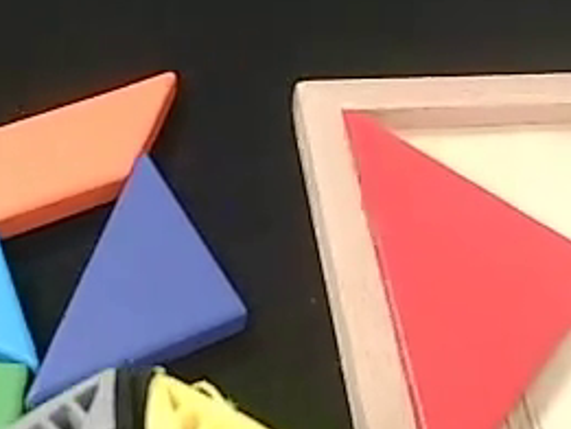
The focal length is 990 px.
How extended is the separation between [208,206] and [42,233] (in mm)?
36

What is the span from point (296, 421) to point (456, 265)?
46 mm

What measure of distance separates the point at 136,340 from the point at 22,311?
26 millimetres

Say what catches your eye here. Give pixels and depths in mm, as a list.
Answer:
- square wooden tray (532,99): 241 mm

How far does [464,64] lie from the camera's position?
9.97 inches

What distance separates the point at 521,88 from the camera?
0.243 metres

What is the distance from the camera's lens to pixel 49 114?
21.7 cm

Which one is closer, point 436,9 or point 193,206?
point 193,206

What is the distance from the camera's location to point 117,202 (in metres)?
0.211

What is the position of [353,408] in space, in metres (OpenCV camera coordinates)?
(0.013, 0.037, 0.190)

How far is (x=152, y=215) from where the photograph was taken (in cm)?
20.4

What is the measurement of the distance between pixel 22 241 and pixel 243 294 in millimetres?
47

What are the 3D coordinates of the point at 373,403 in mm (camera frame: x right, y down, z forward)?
(16, 35, 186)

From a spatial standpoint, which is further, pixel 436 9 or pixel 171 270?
pixel 436 9

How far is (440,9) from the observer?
0.265 m

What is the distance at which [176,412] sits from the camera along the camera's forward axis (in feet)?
0.393

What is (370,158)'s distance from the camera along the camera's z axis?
22.0 cm
